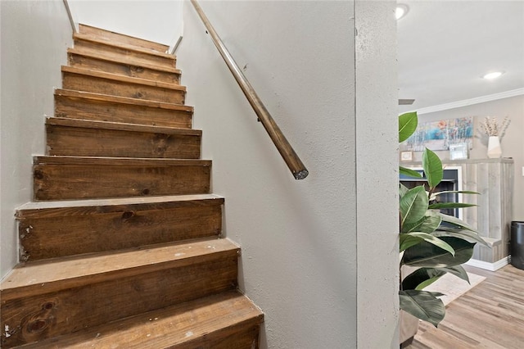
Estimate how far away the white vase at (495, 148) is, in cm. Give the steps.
Edges: (494, 135), (494, 158)
True span: about 32.4 cm
Span in pixels = 158 - 135 = 23 px
Focal length: about 250 px
Depth = focal length * true span / span in pixels = 250 * 32.4 / 23 = 352.2 cm
